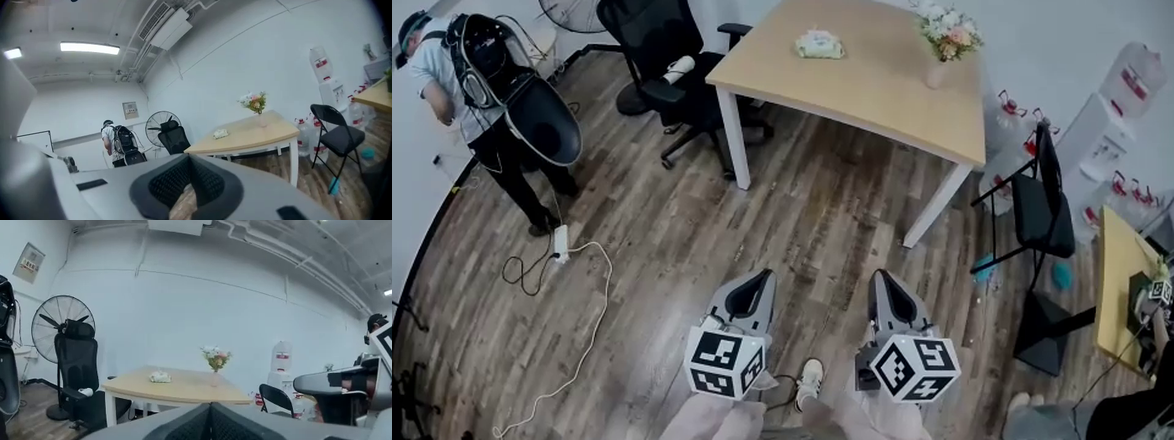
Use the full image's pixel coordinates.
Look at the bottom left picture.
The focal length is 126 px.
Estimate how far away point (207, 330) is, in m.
1.77
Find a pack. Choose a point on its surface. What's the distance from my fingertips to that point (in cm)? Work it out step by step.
Where the fingertips would meet: pixel (219, 402), depth ≈ 11.0 cm
Pack: pixel (160, 376), depth ≈ 92.7 cm
Forward = object depth - fingertip depth = 92.7 - 11.0 = 81.7 cm
Right of the fingertips ≈ -39.4 cm
Down from the fingertips ≈ 19.5 cm
Straight-line distance = sqrt(forward^2 + right^2 + down^2) = sqrt(81.7^2 + (-39.4)^2 + 19.5^2) = 92.8 cm
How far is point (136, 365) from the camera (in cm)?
156.0
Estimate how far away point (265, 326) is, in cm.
196.2
